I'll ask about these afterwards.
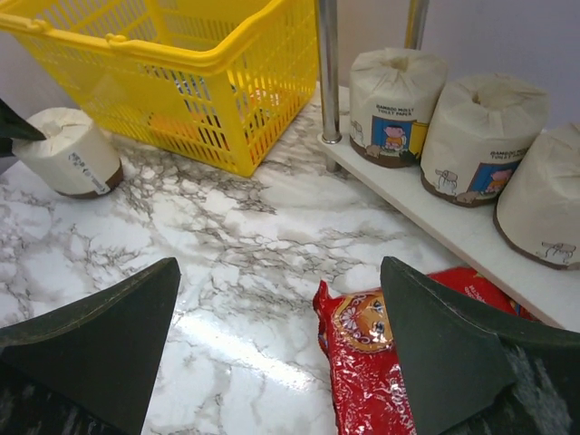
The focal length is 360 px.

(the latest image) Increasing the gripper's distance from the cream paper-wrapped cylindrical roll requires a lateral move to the left.
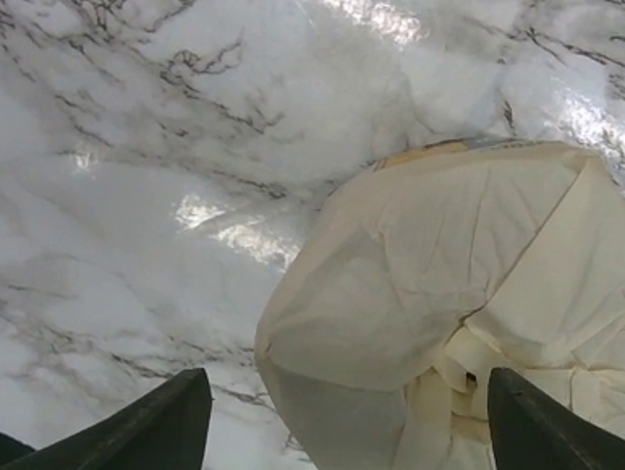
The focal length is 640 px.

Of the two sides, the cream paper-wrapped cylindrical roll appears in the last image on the right.
